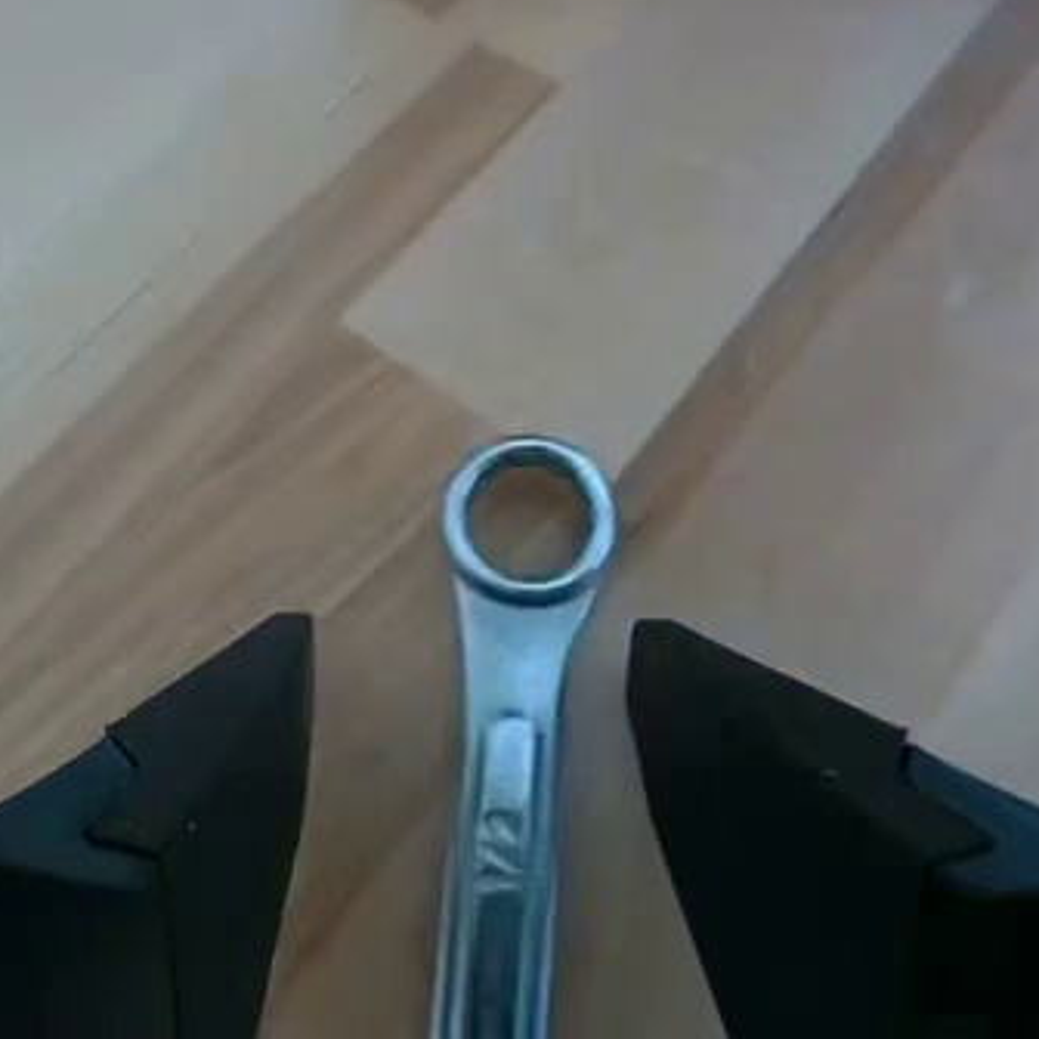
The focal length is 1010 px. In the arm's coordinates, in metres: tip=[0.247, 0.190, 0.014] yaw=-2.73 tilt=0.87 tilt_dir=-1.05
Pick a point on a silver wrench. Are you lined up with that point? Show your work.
Silver wrench: at (527, 514)
Spot straight below the gripper: (477, 678)
Offset right in the image ≈ 0.007 m
Offset up in the image ≈ 0.021 m
Image right, in the arm's axes = (cos(yaw), sin(yaw)) = (cos(-2.73), sin(-2.73)) = (-0.916, -0.400)
Image up, in the arm's axes = (-sin(yaw), cos(yaw)) = (0.400, -0.916)
Move = offset right × image right + offset up × image up = 0.007 × (-0.916, -0.400) + 0.021 × (0.400, -0.916) = (0.002, -0.022) m
Target = tip + move = (0.247, 0.190) + (0.002, -0.022) = (0.249, 0.168) m
Distance to move = √(0.002² + (-0.022)²) = 0.022 m
Lined up (within 0.02 m)? 0.022 ≥ 0.02, so no
